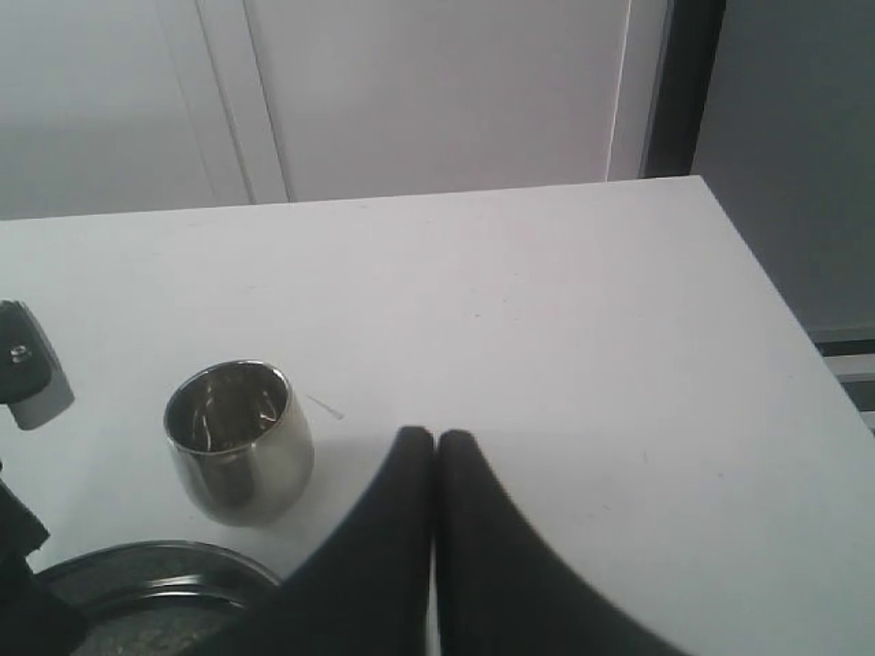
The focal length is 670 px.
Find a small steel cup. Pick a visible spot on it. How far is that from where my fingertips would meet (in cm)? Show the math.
Where the fingertips would meet: at (432, 479), depth ≈ 12.0 cm
Small steel cup: at (238, 431), depth ≈ 41.1 cm
Ahead = object depth − fingertip depth = 41.1 − 12.0 = 29.1 cm
Right of the fingertips ≈ -11.9 cm
Down from the fingertips ≈ 4.8 cm
Total distance = √(ahead² + right² + down²) = √(29.1² + (-11.9)² + 4.8²) = 31.8 cm
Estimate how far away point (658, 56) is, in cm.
97.4
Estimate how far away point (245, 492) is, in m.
0.369
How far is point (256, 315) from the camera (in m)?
0.561
